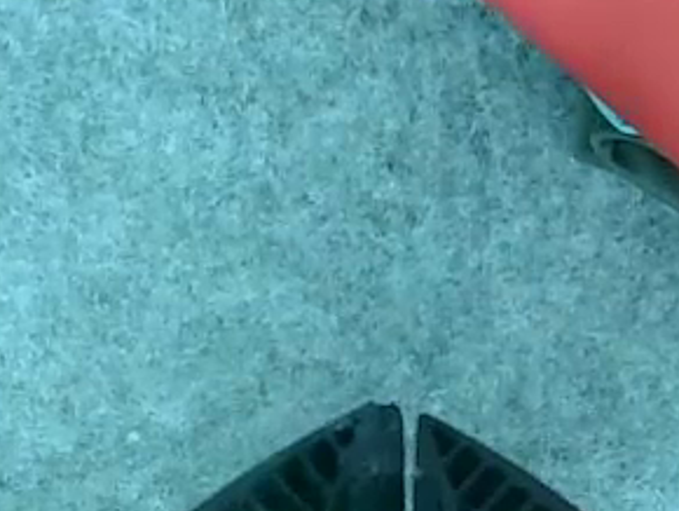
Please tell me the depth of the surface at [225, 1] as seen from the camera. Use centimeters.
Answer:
Approx. 22.7 centimetres.
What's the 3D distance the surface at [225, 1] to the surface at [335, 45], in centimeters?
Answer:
Approx. 2.4 centimetres.
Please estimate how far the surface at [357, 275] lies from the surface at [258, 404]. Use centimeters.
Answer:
Approx. 3.9 centimetres.
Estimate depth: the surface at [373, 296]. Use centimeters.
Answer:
Approx. 24.2 centimetres.
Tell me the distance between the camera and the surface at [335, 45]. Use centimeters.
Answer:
Approx. 22.8 centimetres.
